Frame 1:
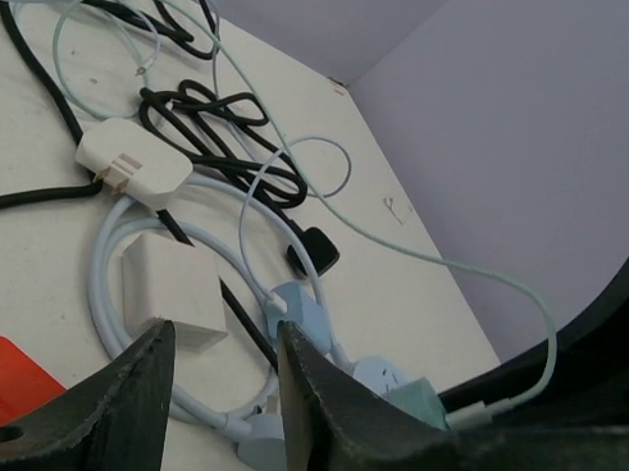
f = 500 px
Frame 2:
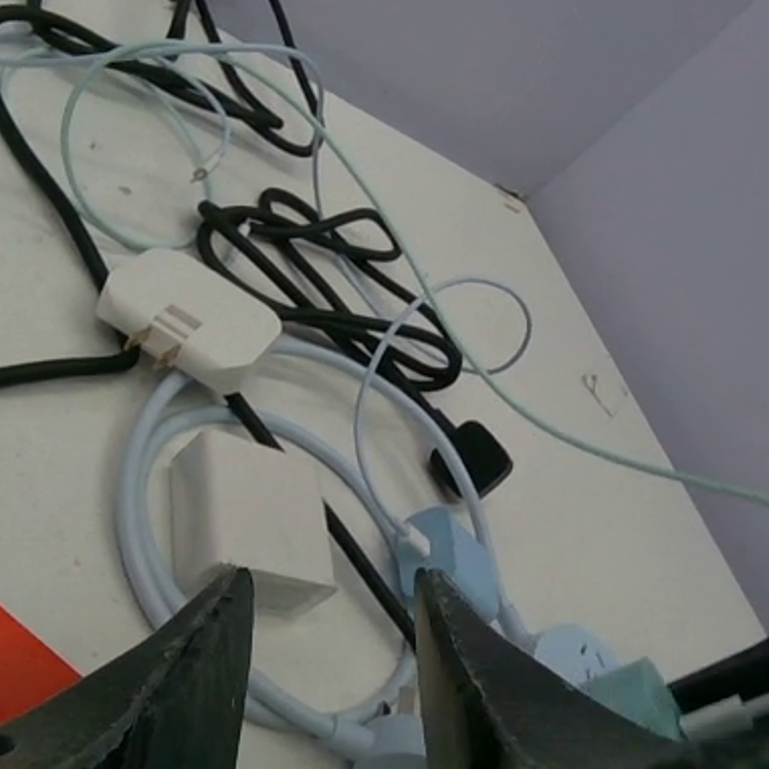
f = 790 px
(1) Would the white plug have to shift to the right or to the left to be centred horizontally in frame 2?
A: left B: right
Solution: B: right
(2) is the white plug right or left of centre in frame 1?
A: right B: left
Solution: B: left
